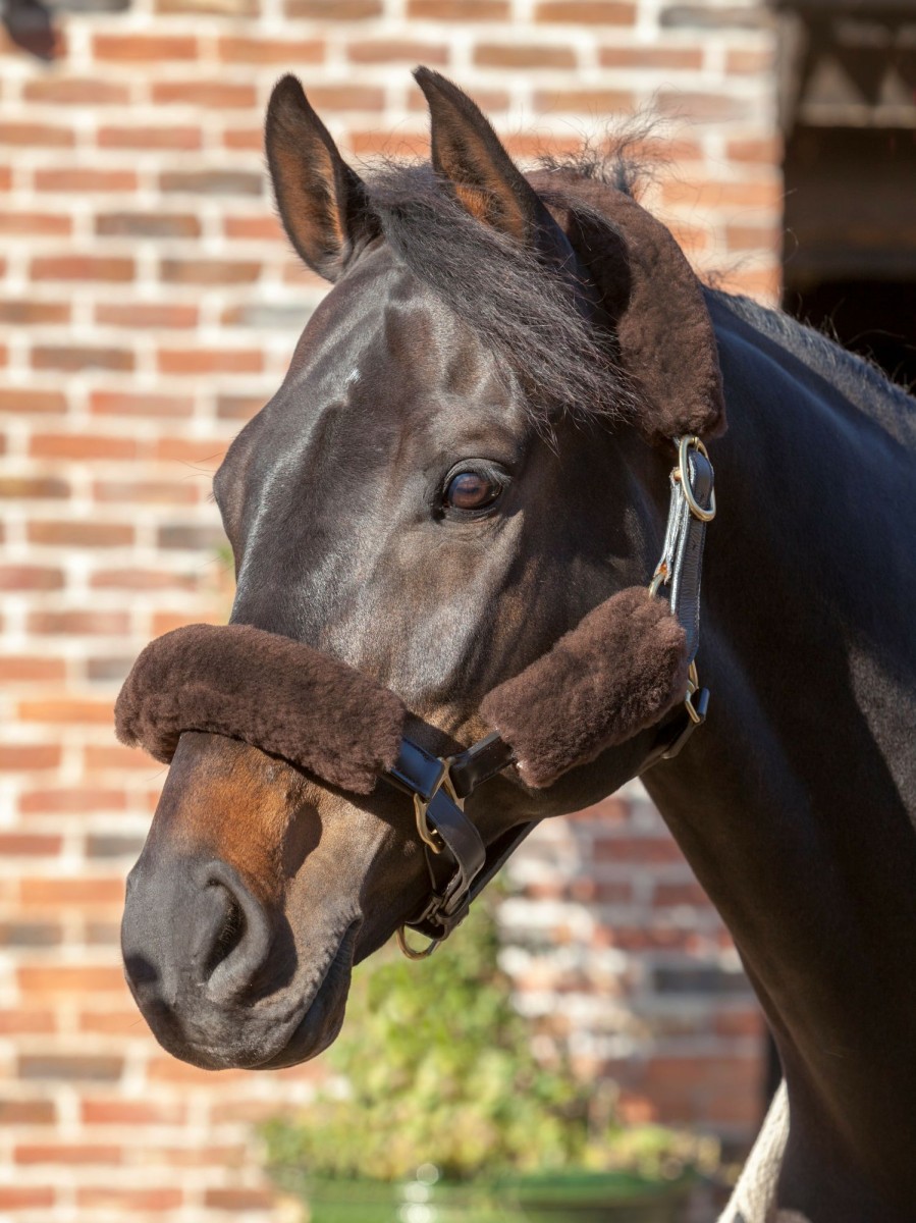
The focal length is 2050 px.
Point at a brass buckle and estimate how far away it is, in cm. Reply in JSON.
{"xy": [685, 477], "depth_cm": 131.3}
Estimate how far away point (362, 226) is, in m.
1.408
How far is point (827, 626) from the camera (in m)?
1.400
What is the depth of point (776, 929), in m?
1.390
